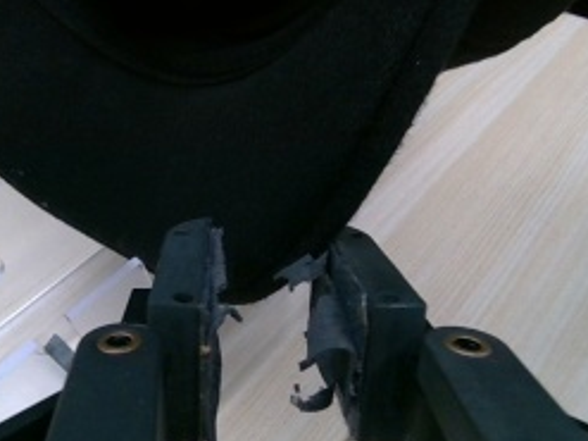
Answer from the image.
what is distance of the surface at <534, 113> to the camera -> 0.336 m
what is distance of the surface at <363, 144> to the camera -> 0.116 m
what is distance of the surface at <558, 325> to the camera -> 0.237 m
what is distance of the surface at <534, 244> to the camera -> 0.266 m
